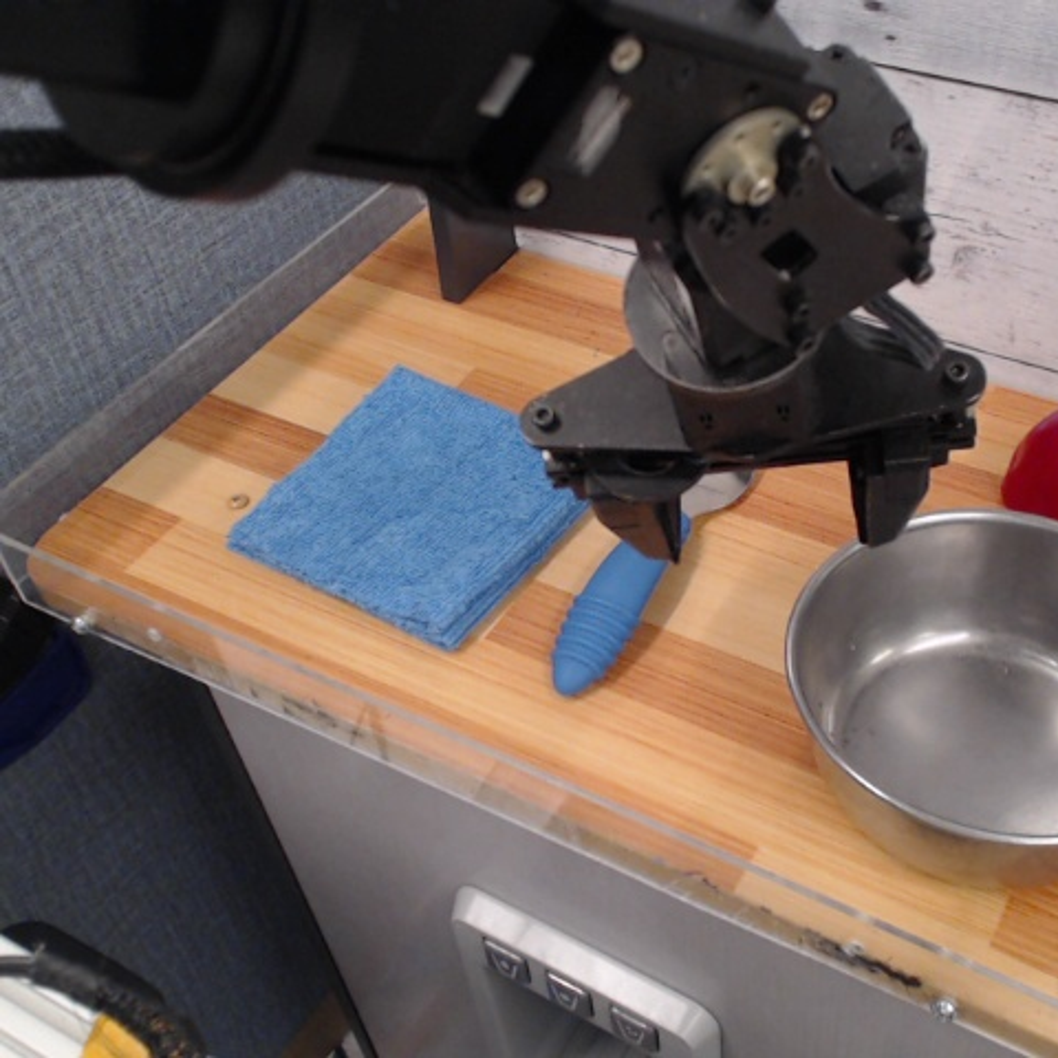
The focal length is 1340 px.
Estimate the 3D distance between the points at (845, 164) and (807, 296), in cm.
2.2
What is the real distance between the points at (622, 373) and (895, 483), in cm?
6.7
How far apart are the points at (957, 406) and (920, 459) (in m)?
0.02
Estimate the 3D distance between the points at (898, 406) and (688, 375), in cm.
6.2
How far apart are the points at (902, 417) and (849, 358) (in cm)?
1.9
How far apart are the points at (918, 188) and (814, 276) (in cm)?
2.8
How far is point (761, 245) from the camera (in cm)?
20.1
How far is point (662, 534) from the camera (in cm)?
33.1
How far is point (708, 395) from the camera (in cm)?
24.9
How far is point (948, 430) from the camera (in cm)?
30.7
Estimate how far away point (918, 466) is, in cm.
30.2
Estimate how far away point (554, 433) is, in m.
0.30
